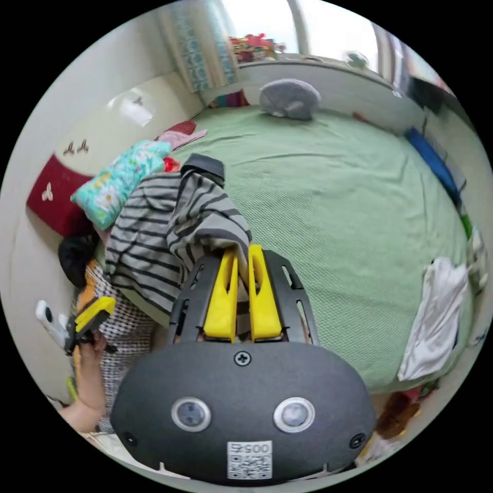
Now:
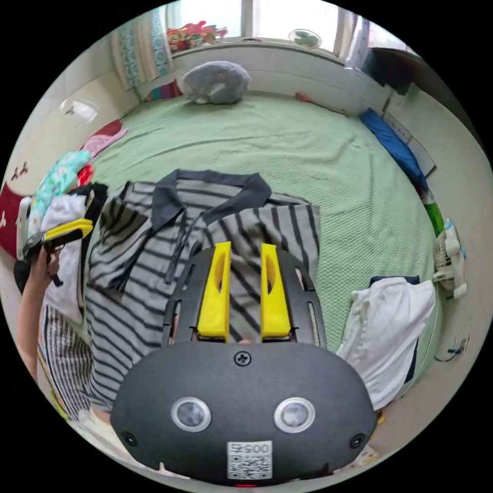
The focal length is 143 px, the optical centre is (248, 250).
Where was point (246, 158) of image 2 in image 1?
[346, 173]
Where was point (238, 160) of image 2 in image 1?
[341, 174]
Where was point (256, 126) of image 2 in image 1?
[337, 145]
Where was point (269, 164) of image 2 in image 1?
[363, 180]
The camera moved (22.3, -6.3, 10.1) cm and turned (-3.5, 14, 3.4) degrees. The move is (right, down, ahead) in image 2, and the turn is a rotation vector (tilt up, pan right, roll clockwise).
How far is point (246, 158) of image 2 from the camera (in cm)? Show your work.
In image 1: (346, 173)
Lens distortion: too large to triangulate
Depth ≈ 33.0 cm
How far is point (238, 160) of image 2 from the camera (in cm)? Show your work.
In image 1: (341, 174)
Lens distortion: too large to triangulate
Depth ≈ 32.8 cm
